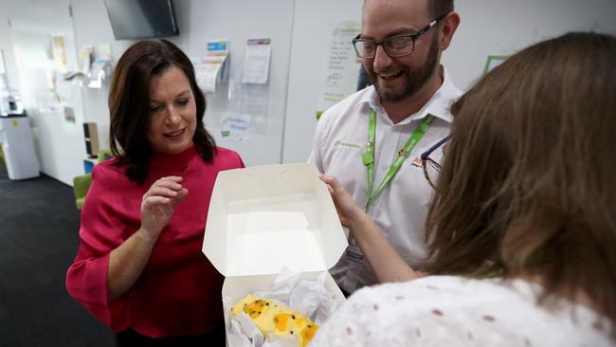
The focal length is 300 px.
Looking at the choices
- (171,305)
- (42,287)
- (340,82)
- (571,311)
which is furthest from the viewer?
(42,287)

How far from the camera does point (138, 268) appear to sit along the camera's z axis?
2.90ft

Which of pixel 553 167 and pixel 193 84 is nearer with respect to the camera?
pixel 553 167

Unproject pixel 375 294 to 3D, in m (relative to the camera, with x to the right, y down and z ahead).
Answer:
(0.09, 0.17, 0.42)

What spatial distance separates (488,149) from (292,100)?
5.61ft

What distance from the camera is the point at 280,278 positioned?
0.87 meters

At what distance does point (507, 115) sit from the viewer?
426 mm

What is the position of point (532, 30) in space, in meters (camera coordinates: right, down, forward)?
(0.92, -0.58, 1.23)

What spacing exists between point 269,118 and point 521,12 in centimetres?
153

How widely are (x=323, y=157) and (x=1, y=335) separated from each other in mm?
2448

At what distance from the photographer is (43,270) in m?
2.64

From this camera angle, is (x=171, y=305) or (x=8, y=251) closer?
(x=171, y=305)

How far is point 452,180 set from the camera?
0.52m

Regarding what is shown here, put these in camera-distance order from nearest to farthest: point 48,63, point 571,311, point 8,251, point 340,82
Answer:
point 571,311 → point 340,82 → point 8,251 → point 48,63

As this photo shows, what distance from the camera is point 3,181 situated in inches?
184

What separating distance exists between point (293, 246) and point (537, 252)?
66cm

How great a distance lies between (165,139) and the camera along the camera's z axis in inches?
39.8

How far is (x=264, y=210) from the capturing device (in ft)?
3.22

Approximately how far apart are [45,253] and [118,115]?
9.53 feet

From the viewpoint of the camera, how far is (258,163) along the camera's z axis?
92.5 inches

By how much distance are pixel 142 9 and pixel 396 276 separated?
119 inches

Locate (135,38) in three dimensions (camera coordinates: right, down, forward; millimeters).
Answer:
(-1646, -1285, 2867)
